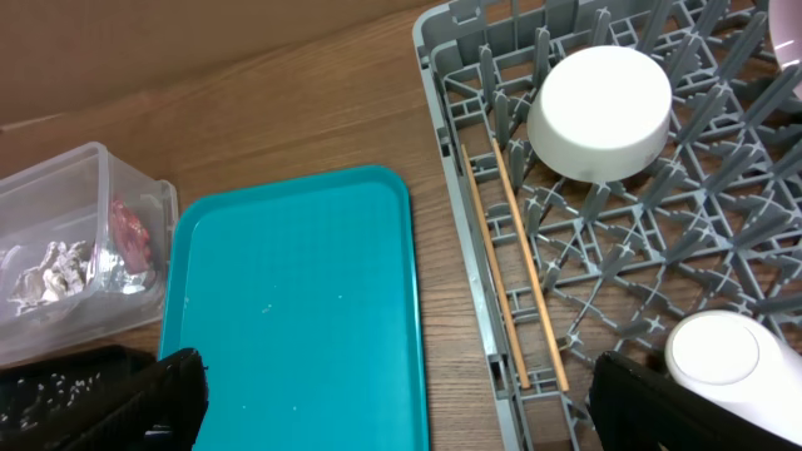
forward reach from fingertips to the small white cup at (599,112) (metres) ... 0.263
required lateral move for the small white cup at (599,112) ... right
